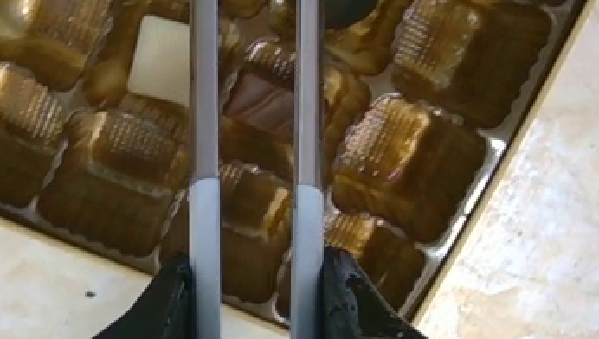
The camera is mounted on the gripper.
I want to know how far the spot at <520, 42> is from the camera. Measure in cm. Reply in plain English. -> The z-distance from the camera to the spot at <520, 42> is 25 centimeters.
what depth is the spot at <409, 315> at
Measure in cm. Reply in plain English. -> The distance from the camera to the spot at <409, 315> comes out to 26 centimeters.
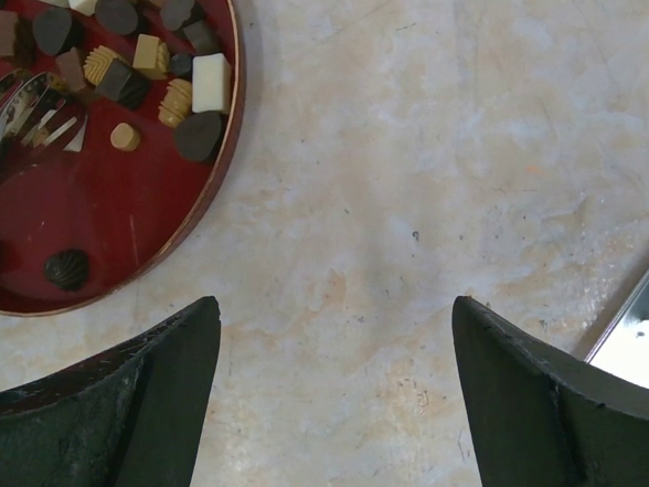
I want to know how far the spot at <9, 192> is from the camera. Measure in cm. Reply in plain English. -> The z-distance from the camera to the spot at <9, 192> is 36 centimeters.
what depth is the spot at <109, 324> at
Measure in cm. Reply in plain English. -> The distance from the camera to the spot at <109, 324> comes out to 33 centimeters.
